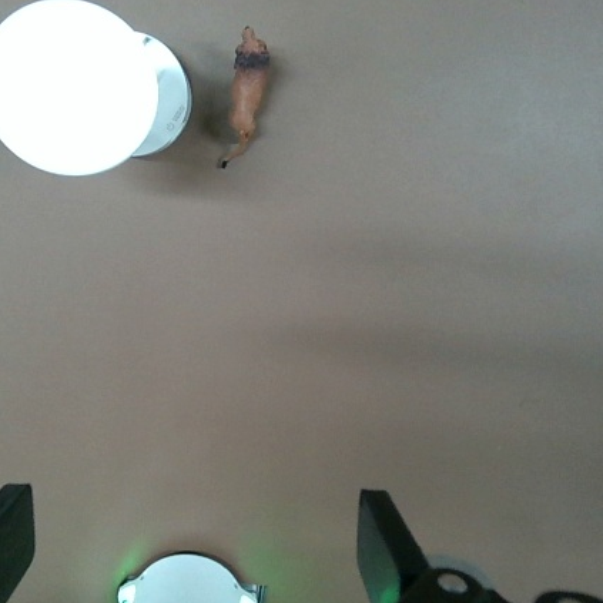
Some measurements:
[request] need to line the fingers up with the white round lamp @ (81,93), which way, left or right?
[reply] Left.
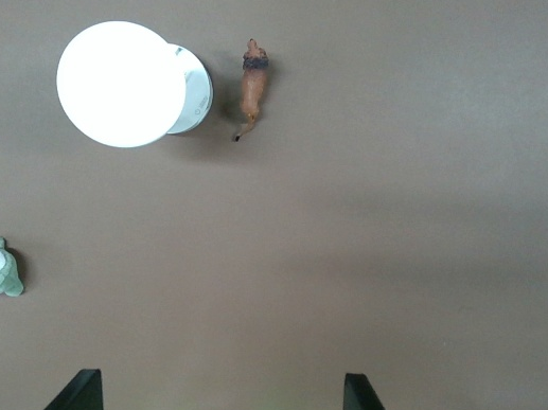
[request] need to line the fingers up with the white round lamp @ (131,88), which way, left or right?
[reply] Left.
